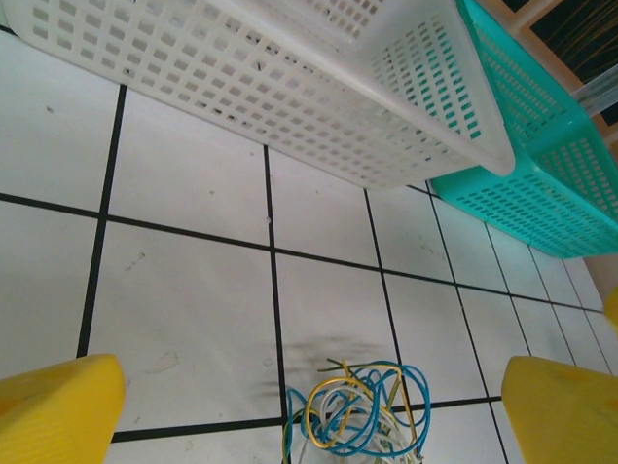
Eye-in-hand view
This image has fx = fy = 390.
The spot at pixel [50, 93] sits 8.0 in from the camera.
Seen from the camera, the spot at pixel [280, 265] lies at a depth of 9.7 in.
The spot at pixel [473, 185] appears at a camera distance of 14.6 in.
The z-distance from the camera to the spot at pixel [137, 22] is 6.9 in.
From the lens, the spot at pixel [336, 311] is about 10.1 in away.
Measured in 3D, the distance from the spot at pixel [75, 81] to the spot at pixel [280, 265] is 6.2 in.
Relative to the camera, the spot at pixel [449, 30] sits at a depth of 14.1 in.
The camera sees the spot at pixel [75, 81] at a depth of 8.4 in.
